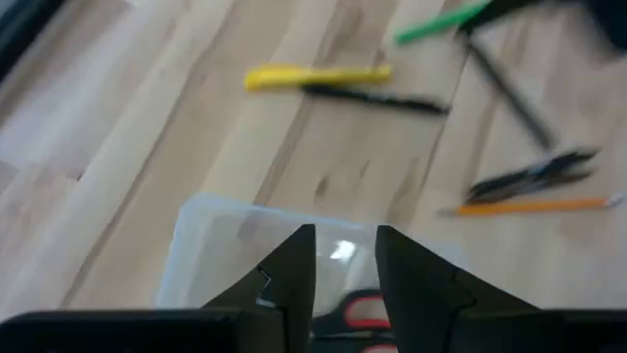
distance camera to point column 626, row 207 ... 32.3 cm
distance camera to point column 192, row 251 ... 26.3 cm
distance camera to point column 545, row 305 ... 28.9 cm
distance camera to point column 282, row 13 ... 32.8 cm
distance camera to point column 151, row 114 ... 28.6 cm
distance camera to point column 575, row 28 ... 37.2 cm
